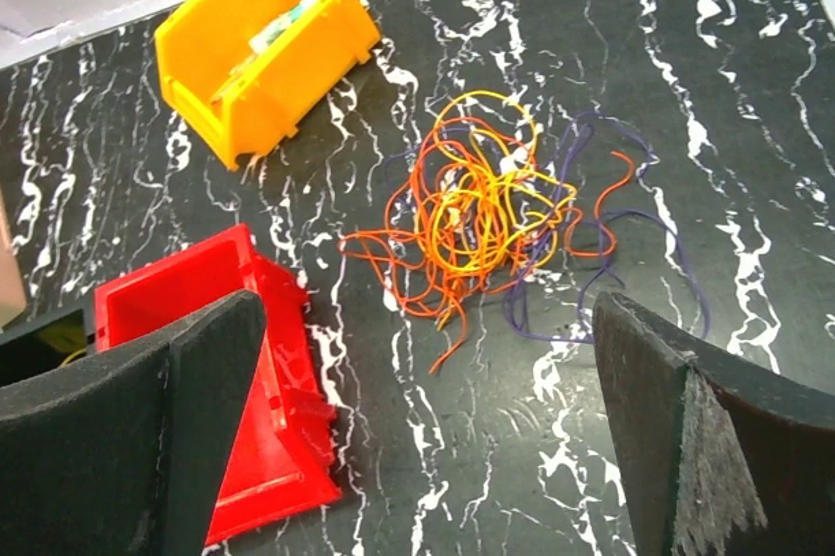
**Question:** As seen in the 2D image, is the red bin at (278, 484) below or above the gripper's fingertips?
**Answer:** below

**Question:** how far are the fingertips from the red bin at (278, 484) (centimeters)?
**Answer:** 26.8

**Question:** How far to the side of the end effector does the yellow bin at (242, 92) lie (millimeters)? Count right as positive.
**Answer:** -146

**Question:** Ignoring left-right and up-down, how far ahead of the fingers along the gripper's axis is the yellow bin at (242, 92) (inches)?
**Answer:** 11.1

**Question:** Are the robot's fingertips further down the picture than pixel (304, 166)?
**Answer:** yes

